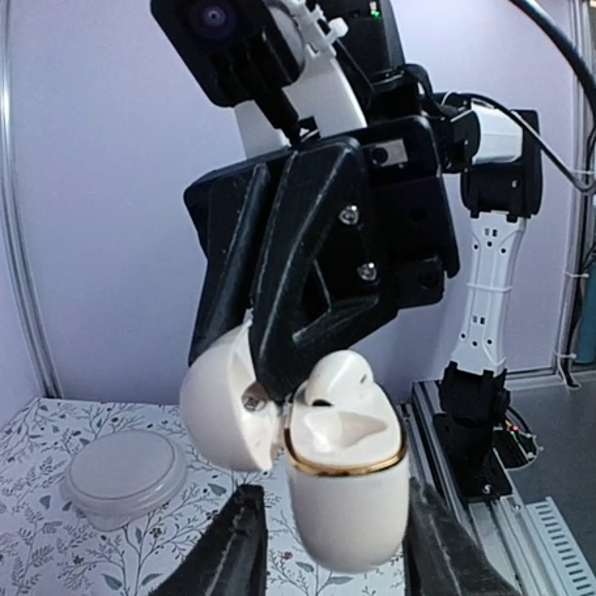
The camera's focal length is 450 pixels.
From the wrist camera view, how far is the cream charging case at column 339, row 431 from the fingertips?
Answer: about 2.8 centimeters
